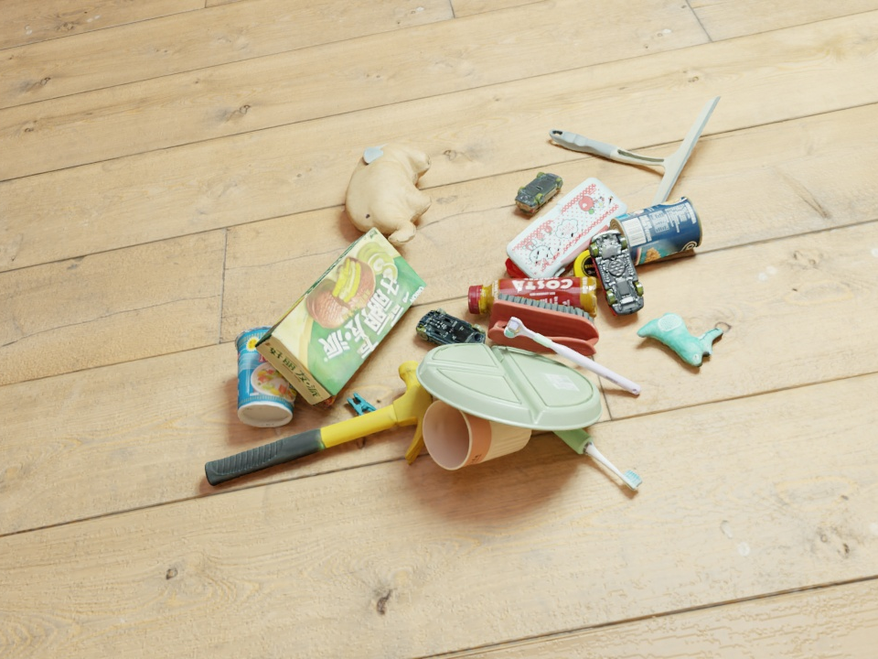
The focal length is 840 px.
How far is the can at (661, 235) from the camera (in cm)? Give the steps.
Edge pixels: (610, 228), (692, 204)
Actual size parallel to the image plane ≈ 12.1 cm
Size in pixels = √((692 - 610)² + (228 - 204)²) = 85 px
Depth = focal length · actual size / size in pixels = 840 · 12.1 / 85 = 119.6 cm
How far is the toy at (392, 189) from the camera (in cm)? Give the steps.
Edge pixels: (394, 144), (394, 246)
Actual size parallel to the image plane ≈ 15.8 cm
Size in pixels = 246 - 144 = 102 px
Depth = focal length · actual size / size in pixels = 840 · 15.8 / 102 = 130.1 cm
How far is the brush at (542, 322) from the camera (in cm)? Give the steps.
Edge pixels: (489, 317), (598, 338)
Actual size parallel to the image plane ≈ 14.7 cm
Size in pixels = √((598 - 489)² + (338 - 317)²) = 111 px
Depth = focal length · actual size / size in pixels = 840 · 14.7 / 111 = 111.2 cm
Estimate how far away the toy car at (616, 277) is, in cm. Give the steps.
Edge pixels: (602, 232), (631, 314)
Actual size parallel to the image plane ≈ 11.8 cm
Size in pixels = √((631 - 602)² + (314 - 232)²) = 87 px
Depth = focal length · actual size / size in pixels = 840 · 11.8 / 87 = 113.9 cm
